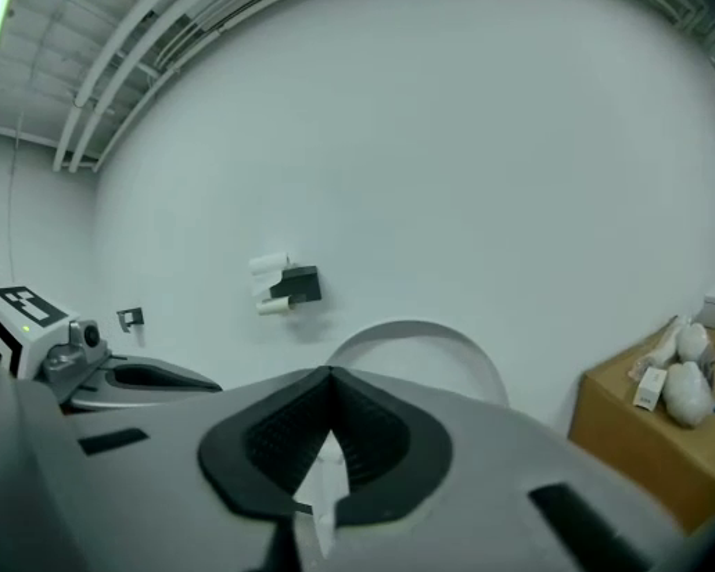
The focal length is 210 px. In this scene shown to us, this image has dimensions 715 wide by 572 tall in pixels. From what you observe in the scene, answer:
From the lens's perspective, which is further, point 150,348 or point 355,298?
point 150,348

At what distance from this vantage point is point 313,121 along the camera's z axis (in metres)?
0.529

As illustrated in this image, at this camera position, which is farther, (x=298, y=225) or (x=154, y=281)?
(x=154, y=281)

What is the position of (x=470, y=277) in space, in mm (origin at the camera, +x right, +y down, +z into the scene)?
(286, -17, 507)

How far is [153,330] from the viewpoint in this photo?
0.796 meters

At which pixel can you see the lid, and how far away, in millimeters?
(419, 333), 364 millimeters

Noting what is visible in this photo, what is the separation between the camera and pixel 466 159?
471 millimetres

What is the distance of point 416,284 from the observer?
534 mm

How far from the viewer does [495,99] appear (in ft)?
1.392

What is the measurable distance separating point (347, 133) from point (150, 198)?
1069 mm

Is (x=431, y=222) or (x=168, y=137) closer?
(x=431, y=222)

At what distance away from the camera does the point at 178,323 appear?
2.417 ft

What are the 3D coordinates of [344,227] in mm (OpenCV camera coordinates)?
(-34, -158, 552)

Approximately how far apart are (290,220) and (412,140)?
0.418 meters

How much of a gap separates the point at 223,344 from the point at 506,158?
42.90 inches

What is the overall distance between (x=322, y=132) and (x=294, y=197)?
22.3 cm

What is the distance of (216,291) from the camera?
0.664 meters

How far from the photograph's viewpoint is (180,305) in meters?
0.720
